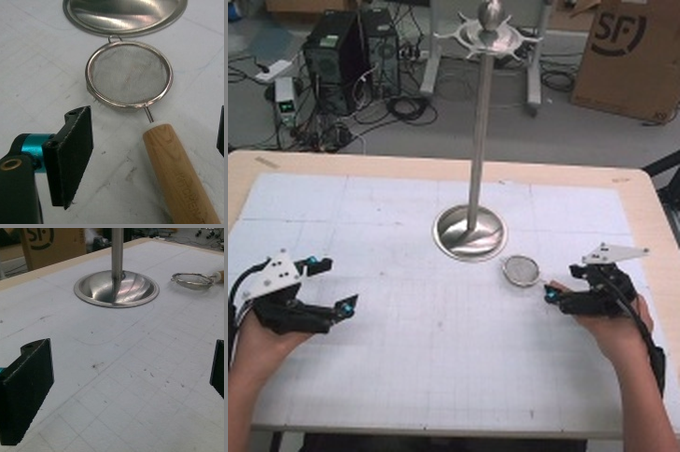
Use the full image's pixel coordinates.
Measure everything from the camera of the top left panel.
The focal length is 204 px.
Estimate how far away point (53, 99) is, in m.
0.168
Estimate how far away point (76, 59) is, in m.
0.191
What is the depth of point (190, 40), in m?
0.198
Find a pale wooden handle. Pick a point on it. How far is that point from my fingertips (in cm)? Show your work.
Where the fingertips would meet: at (150, 123), depth: about 11.2 cm
Pale wooden handle: at (177, 170), depth: about 11.5 cm
Forward = object depth - fingertip depth = 11.5 - 11.2 = 0.3 cm
Right of the fingertips: about 1.6 cm
Down from the fingertips: about 2.7 cm
Total distance = sqrt(forward^2 + right^2 + down^2) = sqrt(0.3^2 + 1.6^2 + 2.7^2) = 3.2 cm
